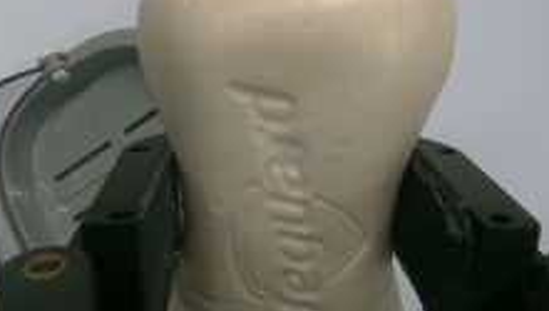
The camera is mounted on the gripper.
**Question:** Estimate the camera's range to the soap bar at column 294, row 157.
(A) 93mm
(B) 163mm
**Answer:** (A) 93mm

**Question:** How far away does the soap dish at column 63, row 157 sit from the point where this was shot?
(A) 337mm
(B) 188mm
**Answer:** (B) 188mm

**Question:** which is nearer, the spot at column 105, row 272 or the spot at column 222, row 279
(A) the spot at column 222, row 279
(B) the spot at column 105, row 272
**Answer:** (B) the spot at column 105, row 272

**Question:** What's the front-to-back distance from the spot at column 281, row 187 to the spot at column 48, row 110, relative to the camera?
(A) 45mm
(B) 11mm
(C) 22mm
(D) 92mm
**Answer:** (D) 92mm

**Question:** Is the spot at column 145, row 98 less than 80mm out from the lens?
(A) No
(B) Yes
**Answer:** (A) No

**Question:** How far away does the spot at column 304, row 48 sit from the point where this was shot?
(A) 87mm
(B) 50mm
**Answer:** (A) 87mm

